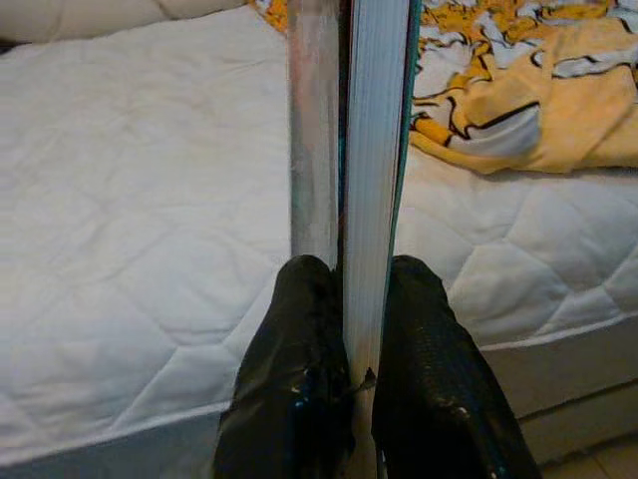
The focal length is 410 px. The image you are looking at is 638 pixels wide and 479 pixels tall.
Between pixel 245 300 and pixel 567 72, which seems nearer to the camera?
pixel 245 300

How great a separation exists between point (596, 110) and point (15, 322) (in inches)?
24.50

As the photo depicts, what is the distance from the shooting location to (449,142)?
1.461ft

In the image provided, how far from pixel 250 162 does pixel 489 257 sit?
30.4 cm

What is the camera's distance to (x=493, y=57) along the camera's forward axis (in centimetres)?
59.9

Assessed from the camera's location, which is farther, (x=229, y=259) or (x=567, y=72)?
(x=567, y=72)

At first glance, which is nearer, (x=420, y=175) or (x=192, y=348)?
(x=192, y=348)

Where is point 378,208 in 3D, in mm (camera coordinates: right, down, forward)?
(10, -5, 68)

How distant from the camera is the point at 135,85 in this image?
78.2cm

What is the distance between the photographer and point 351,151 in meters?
0.067

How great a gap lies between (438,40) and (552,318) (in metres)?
0.544

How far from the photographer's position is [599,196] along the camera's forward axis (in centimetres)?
42.5

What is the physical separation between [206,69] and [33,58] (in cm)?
50.8

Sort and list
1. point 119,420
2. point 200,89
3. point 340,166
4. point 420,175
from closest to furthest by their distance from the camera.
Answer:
point 340,166, point 119,420, point 420,175, point 200,89

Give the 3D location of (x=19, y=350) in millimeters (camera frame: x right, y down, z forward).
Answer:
(-258, 96, 346)

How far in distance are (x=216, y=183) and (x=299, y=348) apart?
45.3cm

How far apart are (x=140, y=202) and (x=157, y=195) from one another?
20 millimetres

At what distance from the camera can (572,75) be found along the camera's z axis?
520mm

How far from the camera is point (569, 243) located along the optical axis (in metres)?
0.415

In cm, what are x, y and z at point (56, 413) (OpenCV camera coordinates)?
(-22.0, 14.6, 33.7)

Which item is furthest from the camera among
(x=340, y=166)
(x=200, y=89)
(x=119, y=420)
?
(x=200, y=89)

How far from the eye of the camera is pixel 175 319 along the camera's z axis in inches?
14.26

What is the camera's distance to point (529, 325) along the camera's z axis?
1.396ft
